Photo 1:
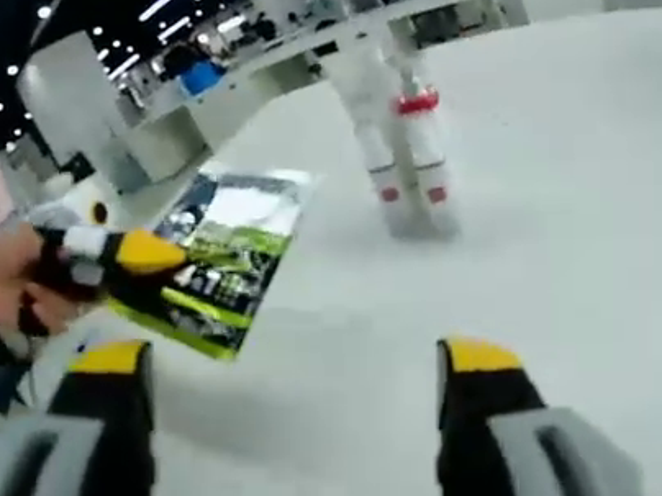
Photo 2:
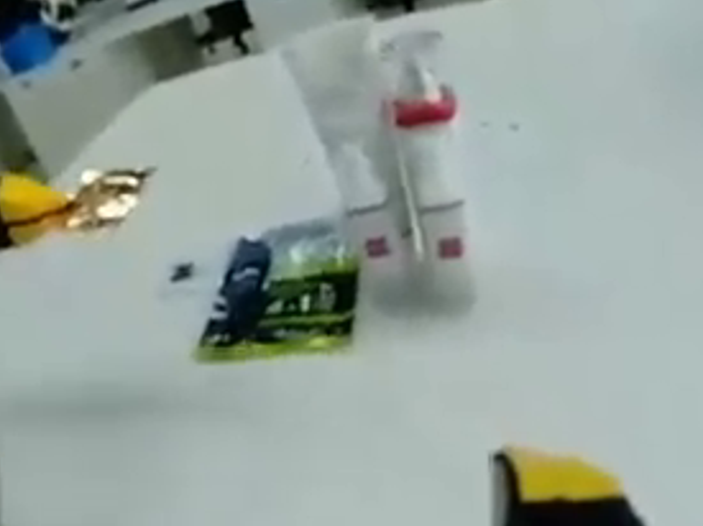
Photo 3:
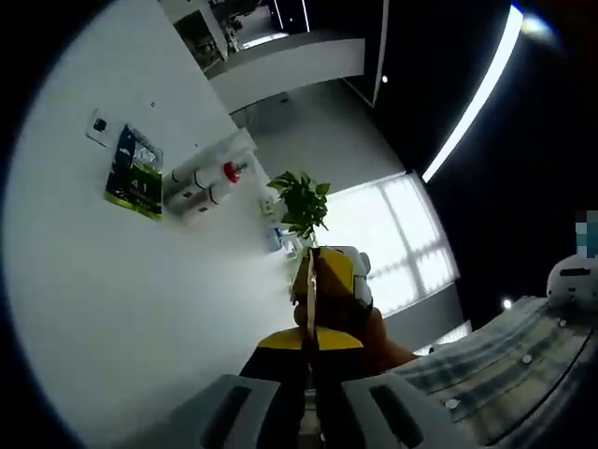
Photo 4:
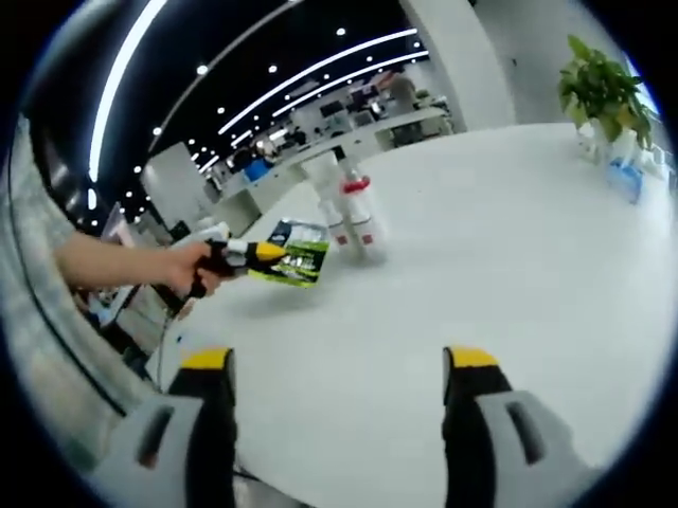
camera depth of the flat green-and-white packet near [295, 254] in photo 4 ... 14 inches
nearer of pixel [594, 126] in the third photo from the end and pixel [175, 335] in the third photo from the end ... Pixel [175, 335] in the third photo from the end
